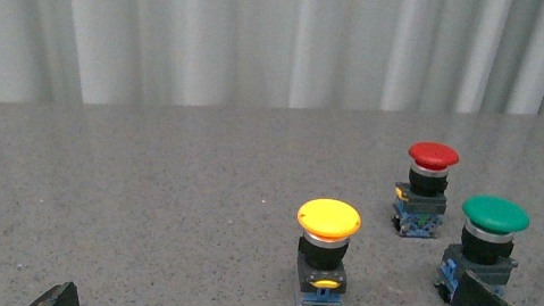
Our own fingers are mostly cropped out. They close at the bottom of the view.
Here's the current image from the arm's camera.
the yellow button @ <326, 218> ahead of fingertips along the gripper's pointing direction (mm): 153
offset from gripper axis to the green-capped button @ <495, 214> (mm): right: 167 and down: 81
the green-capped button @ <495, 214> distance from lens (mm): 284
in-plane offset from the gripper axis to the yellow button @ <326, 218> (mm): right: 58 and down: 78
